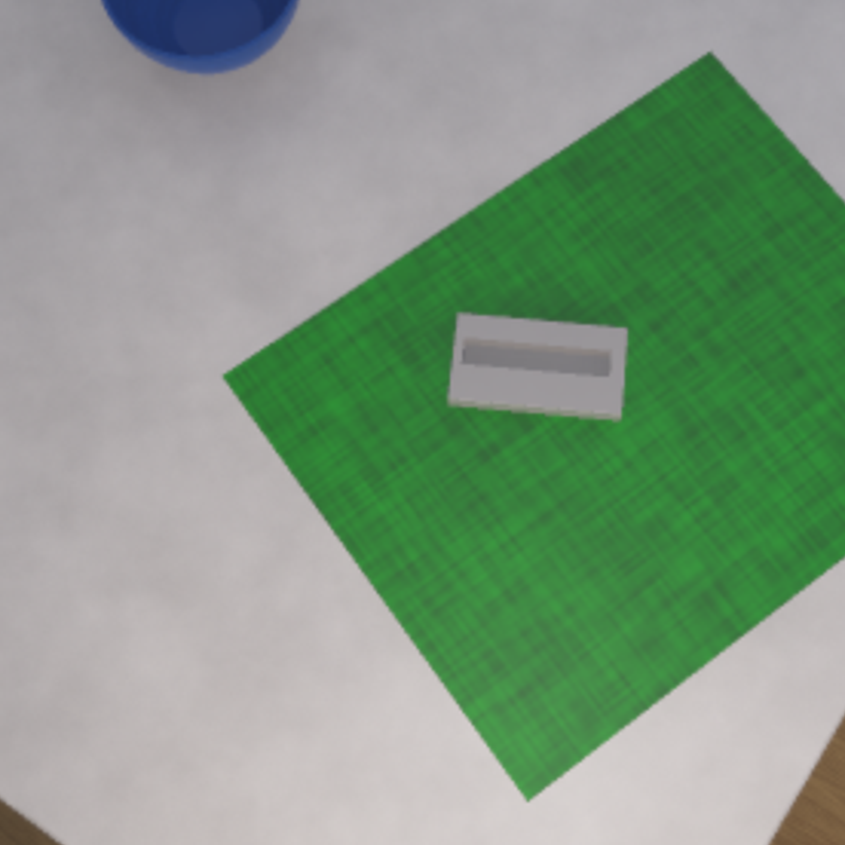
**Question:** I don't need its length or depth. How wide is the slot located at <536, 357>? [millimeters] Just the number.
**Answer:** 15

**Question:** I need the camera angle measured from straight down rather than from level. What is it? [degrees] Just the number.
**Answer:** 18

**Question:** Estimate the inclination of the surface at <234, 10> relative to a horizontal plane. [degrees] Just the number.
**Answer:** 1

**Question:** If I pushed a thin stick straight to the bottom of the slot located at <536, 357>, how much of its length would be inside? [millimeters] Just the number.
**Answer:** 9

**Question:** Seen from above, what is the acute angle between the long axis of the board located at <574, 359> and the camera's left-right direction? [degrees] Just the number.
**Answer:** 6

